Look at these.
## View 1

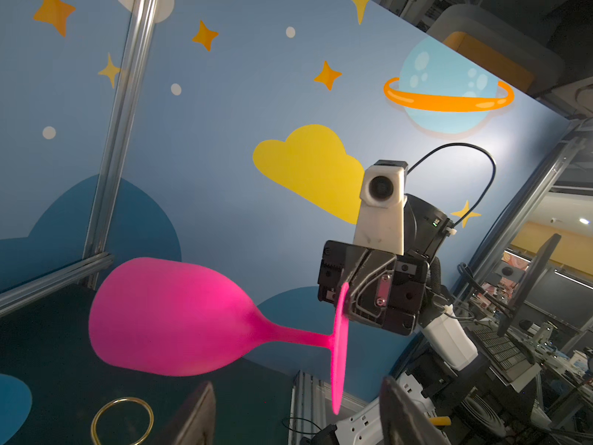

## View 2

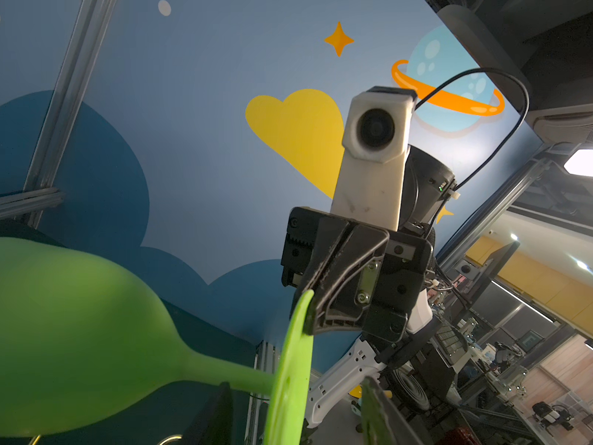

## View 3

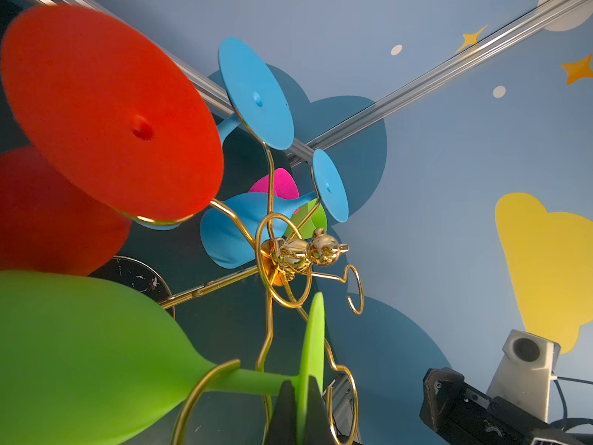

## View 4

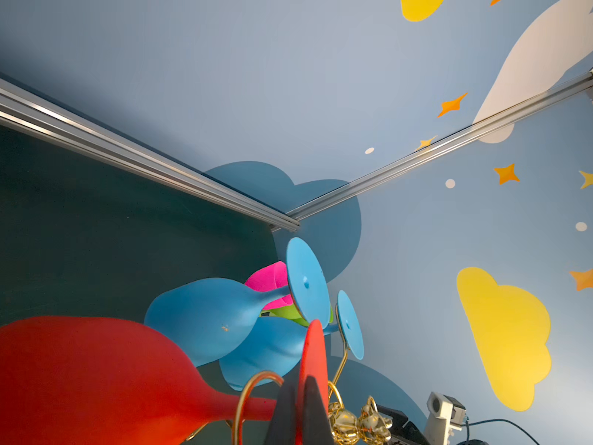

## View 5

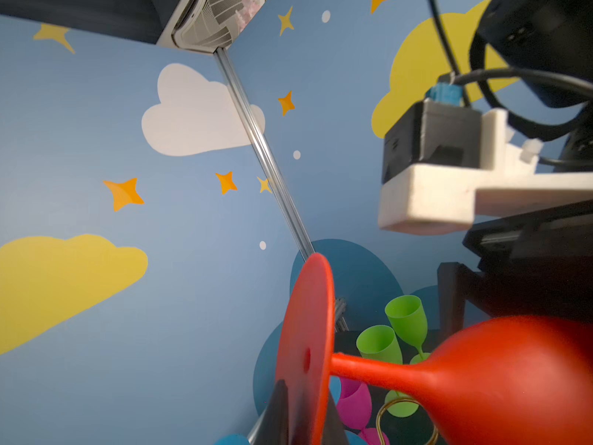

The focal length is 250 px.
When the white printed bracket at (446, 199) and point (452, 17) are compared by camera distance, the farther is point (452, 17).
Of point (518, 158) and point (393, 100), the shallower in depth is point (518, 158).
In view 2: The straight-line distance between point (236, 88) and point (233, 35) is nine centimetres.
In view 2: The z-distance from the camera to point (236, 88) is sixty-one centimetres.
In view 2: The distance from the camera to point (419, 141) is sixty-seven centimetres.
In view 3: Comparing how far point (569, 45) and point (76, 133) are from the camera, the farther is point (569, 45).
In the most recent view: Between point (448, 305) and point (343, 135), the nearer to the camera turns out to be point (448, 305).
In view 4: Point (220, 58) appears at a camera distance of thirty-four centimetres.
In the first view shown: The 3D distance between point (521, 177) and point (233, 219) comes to seventy-seven centimetres.
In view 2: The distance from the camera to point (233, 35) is fifty-nine centimetres.
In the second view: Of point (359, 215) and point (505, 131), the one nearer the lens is point (359, 215).
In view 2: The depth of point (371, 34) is sixty centimetres.
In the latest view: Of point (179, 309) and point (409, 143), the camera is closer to point (409, 143).
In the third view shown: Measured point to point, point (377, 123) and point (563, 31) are forty centimetres apart.
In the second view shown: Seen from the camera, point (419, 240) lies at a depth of seventeen centimetres.
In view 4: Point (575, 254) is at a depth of sixty-two centimetres.
